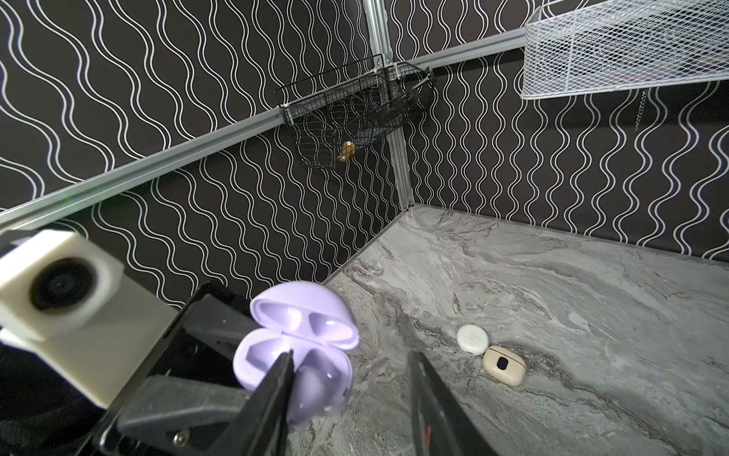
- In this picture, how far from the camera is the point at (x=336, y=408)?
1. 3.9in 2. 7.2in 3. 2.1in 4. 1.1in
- 1
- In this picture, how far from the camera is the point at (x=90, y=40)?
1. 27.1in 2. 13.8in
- 2
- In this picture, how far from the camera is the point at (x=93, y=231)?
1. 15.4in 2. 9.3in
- 1
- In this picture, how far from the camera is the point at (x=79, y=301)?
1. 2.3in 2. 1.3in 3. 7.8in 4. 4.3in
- 4
